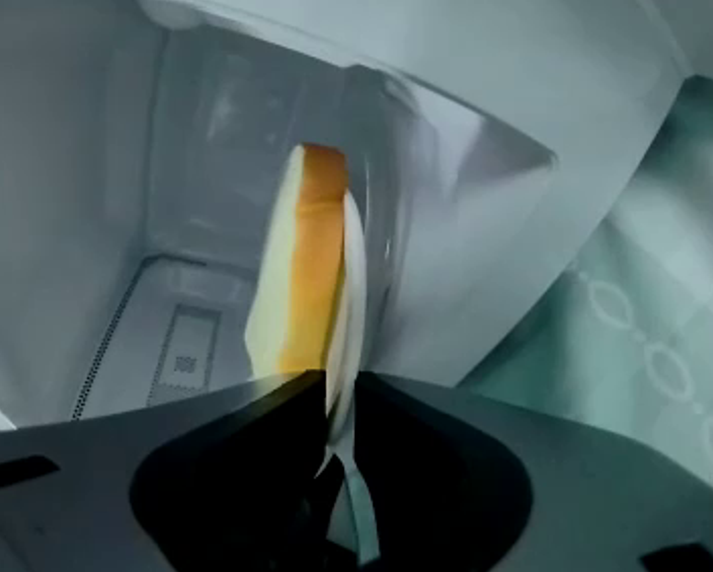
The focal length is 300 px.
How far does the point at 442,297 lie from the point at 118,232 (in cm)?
32.7

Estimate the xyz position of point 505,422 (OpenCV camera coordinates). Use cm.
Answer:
(3.6, 3.5, 7.2)

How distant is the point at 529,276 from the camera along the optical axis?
8.6 centimetres

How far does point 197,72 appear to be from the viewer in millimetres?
204

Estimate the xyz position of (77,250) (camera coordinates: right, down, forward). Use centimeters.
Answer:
(-24.1, -2.0, 21.0)

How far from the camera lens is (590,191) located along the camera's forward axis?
0.212 feet

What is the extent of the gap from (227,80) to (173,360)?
0.913 feet

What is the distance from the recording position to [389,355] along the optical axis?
5.18 inches

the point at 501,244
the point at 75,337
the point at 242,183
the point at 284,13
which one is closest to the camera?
the point at 284,13

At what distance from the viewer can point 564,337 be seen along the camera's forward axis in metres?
0.096

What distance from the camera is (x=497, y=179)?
76 millimetres

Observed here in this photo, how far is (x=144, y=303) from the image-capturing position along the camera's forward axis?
310 mm

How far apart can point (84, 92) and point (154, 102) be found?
8.4cm

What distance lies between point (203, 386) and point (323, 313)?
0.782ft

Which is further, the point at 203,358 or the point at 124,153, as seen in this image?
the point at 203,358

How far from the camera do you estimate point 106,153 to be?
19.7cm

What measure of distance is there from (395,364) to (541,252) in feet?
0.248

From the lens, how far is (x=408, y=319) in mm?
122

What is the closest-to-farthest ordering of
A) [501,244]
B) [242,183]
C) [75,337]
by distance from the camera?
1. [501,244]
2. [75,337]
3. [242,183]

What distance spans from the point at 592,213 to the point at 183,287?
39.0cm

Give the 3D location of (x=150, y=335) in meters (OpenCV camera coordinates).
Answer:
(-0.216, 0.060, 0.293)

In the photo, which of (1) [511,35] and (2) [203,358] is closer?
(1) [511,35]

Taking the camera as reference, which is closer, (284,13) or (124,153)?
(284,13)
